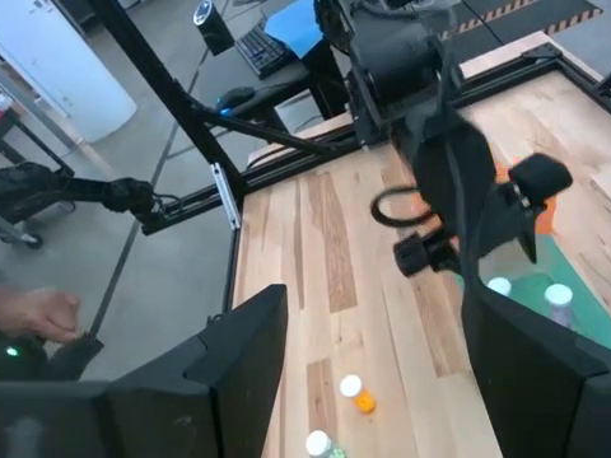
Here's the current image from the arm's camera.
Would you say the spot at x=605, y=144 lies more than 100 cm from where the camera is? No.
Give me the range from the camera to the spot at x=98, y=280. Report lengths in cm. 279.2 cm.
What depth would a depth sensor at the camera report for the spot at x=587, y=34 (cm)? 236.6 cm.
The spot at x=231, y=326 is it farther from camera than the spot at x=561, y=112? No.
